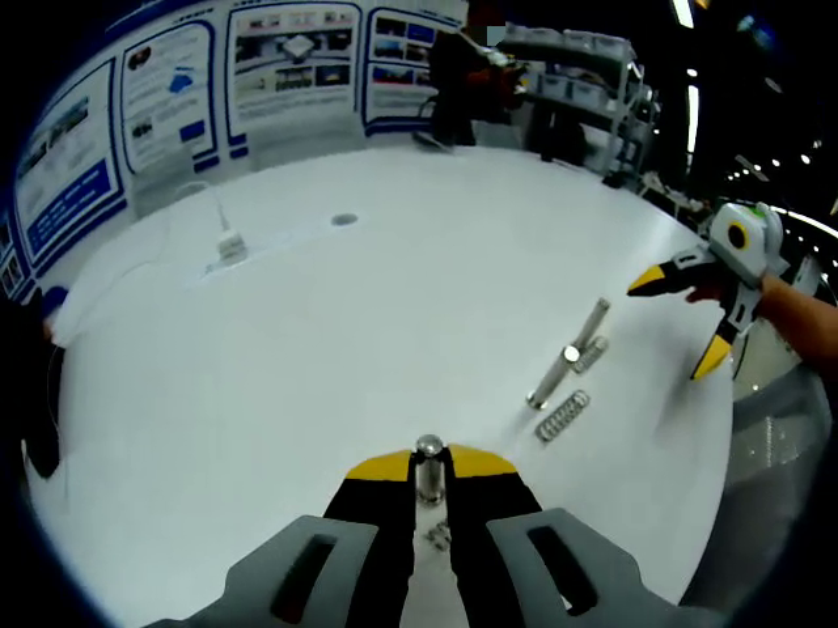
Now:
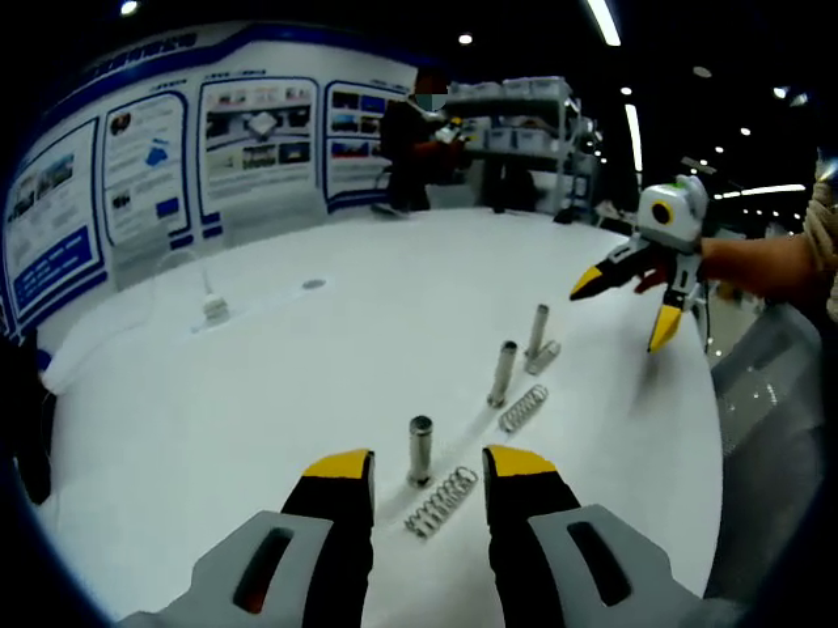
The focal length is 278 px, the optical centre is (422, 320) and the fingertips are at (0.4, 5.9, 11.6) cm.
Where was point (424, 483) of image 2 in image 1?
[434, 501]
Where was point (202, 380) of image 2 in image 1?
[212, 335]
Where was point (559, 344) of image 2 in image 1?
[606, 340]
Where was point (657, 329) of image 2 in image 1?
[705, 359]
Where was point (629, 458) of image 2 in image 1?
[644, 485]
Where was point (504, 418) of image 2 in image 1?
[543, 424]
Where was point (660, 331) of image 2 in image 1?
[707, 362]
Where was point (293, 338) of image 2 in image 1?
[317, 288]
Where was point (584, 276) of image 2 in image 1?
[646, 274]
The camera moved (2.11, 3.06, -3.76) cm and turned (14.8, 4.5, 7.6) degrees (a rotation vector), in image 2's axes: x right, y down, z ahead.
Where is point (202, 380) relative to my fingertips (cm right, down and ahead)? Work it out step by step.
Match in image 1: (212, 335)
Lens distortion: too large to triangulate
Estimated depth ≈ 21.7 cm
Right of the camera ≈ -22.8 cm
Down from the camera ≈ 6.2 cm
From the fingertips = (right, down, depth) − fingertips = (-22.8, 6.2, 21.7) − (0.4, 5.9, 11.6) = (-23.2, 0.3, 10.1) cm
Between the fingers? no
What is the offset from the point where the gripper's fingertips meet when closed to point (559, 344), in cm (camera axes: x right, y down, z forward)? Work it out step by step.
Match in image 1: (606, 340)
Lens distortion: too large to triangulate
Estimated depth ≈ 26.9 cm
Right of the camera ≈ 14.6 cm
Down from the camera ≈ 2.6 cm
From the fingertips = (right, down, depth) − fingertips = (14.6, 2.6, 26.9) − (0.4, 5.9, 11.6) = (14.2, -3.3, 15.3) cm
Between the fingers? no
